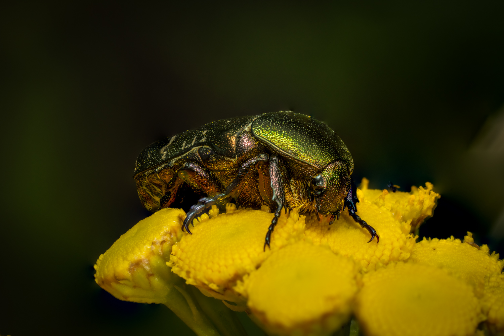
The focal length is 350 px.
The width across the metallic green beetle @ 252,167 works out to 9 mm.
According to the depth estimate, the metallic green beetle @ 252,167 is 23 mm from the camera.
